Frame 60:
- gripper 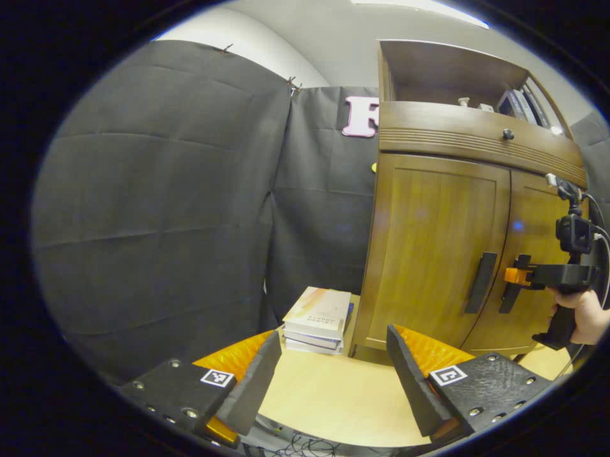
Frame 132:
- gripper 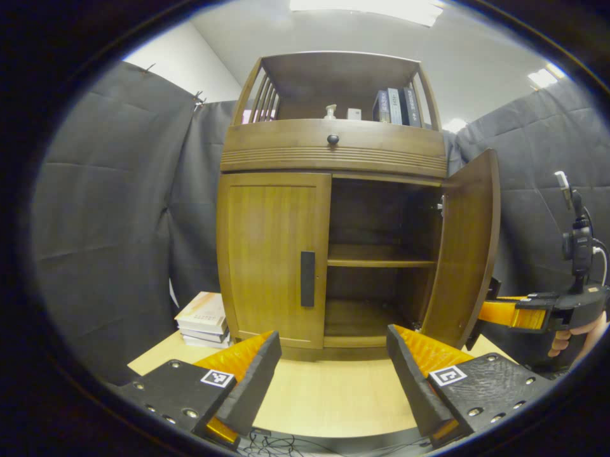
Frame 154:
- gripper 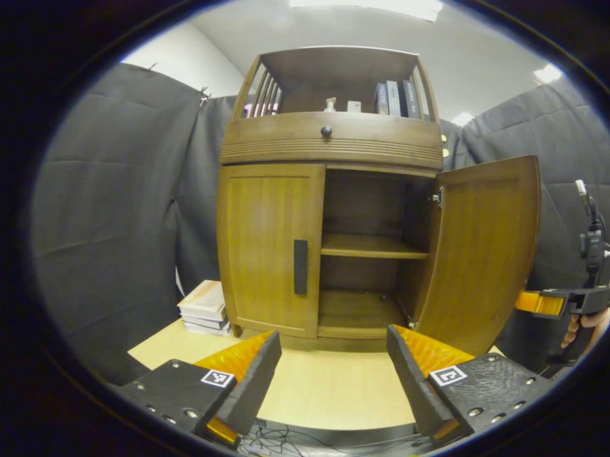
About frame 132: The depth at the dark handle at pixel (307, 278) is 18 in.
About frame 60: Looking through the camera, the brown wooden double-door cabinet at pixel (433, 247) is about 14 in away.
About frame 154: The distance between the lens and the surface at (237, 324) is 23 in.
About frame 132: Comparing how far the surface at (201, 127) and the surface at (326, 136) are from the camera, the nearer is the surface at (326, 136).
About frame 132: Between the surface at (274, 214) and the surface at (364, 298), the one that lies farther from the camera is the surface at (364, 298).
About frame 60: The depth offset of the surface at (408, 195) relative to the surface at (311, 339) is -7 in.
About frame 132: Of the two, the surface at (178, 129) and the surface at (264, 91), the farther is the surface at (178, 129).
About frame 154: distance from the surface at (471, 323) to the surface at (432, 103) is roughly 24 in
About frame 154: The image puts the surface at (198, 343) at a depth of 22 in.
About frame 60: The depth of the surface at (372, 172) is 36 in.
